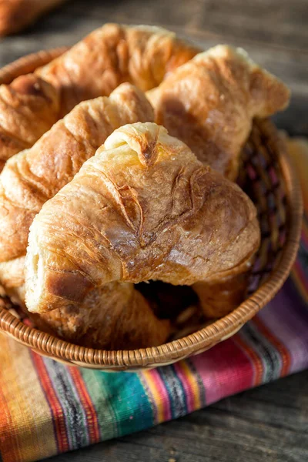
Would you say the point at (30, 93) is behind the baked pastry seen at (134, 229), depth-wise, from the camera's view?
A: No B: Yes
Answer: B
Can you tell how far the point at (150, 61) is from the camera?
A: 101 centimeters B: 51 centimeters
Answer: B
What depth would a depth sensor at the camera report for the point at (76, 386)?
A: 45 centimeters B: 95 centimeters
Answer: A
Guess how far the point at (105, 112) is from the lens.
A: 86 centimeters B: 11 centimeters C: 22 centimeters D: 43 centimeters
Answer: D
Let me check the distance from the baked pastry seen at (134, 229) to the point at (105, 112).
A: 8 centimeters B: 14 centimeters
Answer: A
